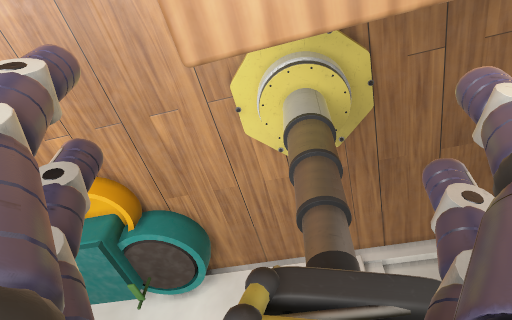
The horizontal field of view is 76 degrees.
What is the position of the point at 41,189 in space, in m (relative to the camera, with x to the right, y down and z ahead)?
(-0.062, 0.009, 0.096)

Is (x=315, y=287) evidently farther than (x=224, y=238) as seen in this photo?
No

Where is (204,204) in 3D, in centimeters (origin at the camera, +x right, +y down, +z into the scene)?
(-28.0, 24.2, 179.9)

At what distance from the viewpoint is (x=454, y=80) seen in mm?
1350

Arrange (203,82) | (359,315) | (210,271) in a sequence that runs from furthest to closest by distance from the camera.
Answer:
(210,271)
(203,82)
(359,315)

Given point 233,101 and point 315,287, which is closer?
point 315,287

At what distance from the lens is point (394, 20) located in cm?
123.1

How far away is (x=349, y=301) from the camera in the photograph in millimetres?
464

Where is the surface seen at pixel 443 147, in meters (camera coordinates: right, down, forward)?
(0.867, -0.058, 1.531)

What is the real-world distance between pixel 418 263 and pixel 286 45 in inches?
55.48

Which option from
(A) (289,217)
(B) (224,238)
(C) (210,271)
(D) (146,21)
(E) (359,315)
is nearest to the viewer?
(E) (359,315)

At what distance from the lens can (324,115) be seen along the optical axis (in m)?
1.071

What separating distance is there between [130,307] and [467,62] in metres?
2.167

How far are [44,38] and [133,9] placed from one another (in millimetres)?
401

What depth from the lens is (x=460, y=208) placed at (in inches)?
6.65

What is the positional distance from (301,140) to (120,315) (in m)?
1.707

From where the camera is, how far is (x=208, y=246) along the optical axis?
1884mm

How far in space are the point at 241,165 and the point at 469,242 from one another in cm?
150.0

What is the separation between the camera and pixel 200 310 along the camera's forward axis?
186.9cm

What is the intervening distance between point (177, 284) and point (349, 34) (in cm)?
159.1

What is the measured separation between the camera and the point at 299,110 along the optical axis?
1092mm

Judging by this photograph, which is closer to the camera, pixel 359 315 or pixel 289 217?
pixel 359 315

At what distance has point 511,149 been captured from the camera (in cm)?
11.6
